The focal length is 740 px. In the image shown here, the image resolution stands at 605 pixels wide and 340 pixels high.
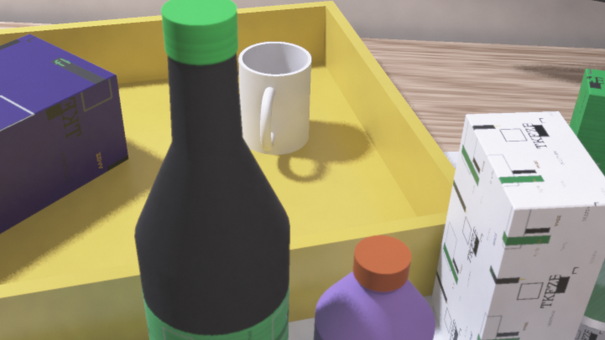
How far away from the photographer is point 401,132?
0.670 meters

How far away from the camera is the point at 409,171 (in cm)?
66.3

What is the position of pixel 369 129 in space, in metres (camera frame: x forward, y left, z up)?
(0.756, -0.069, 0.042)

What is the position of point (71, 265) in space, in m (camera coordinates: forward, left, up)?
(0.600, 0.186, -0.078)

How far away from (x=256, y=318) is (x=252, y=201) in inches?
2.46

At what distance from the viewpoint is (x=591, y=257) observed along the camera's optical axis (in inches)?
16.90

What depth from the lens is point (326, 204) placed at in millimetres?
671

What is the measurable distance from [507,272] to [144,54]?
527 mm

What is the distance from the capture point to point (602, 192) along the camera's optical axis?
41.4 cm

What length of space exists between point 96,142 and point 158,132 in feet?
0.305

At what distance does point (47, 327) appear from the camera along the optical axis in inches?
19.63

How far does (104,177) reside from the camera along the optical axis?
2.285 ft

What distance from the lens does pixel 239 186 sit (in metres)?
0.330

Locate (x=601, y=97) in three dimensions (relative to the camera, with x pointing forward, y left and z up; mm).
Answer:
(520, -211, 51)

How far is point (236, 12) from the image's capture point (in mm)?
295

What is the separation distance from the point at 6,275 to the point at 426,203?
0.349m

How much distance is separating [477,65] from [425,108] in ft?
0.421
